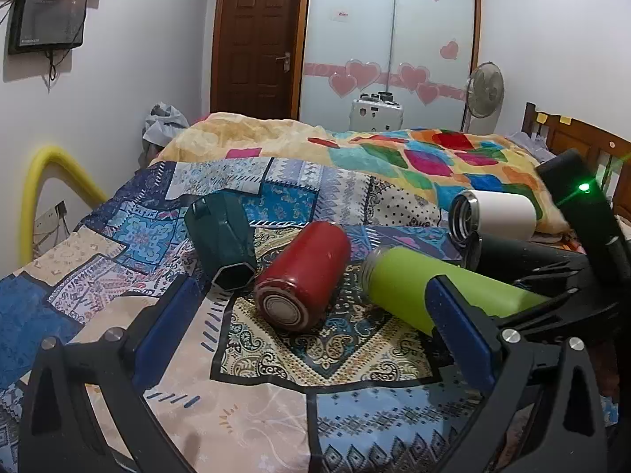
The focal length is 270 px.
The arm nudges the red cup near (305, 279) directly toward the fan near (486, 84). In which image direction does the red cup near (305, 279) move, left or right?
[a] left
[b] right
b
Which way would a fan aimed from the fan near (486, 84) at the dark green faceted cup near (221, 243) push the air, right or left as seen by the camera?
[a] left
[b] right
a
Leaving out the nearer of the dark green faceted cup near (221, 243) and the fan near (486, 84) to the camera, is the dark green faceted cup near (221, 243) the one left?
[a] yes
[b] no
b
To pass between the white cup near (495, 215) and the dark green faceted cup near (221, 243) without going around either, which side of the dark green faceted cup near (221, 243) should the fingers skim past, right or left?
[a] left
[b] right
b
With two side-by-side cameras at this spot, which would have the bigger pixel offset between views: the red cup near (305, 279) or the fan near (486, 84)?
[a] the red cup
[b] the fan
a
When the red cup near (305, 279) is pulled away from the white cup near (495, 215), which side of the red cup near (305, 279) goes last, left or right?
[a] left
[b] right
b
